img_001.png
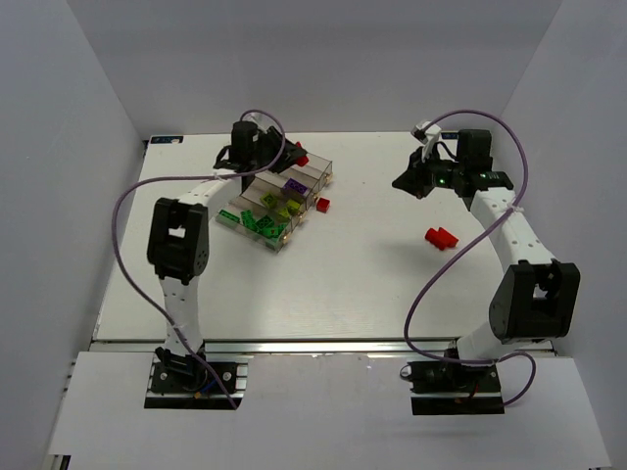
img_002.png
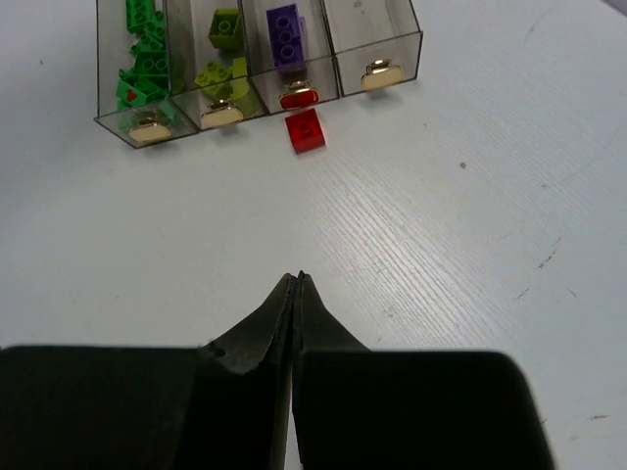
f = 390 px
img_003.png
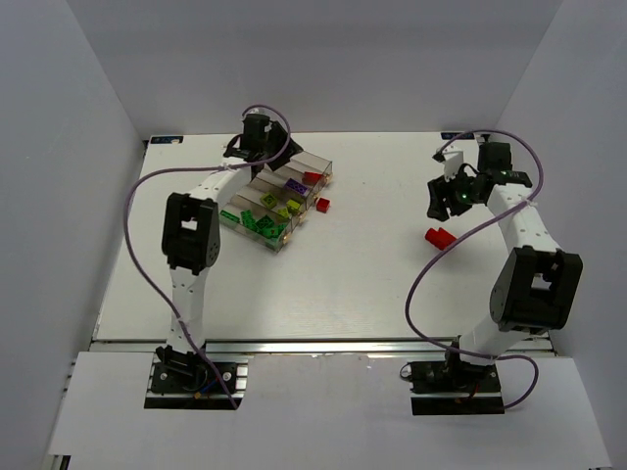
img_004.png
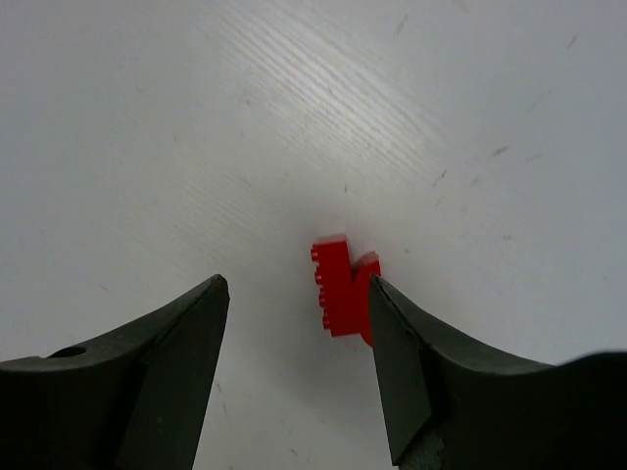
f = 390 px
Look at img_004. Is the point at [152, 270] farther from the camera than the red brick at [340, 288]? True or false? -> True
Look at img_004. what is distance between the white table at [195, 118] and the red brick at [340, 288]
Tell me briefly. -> Straight line: 157 millimetres.
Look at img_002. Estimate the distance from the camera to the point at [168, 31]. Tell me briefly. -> That's 383 millimetres.
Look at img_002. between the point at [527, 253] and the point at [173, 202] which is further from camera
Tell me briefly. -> The more distant is the point at [173, 202].
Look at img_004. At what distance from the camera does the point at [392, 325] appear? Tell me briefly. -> Approximately 104 millimetres.
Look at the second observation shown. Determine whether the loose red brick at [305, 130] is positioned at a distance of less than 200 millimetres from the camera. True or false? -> False
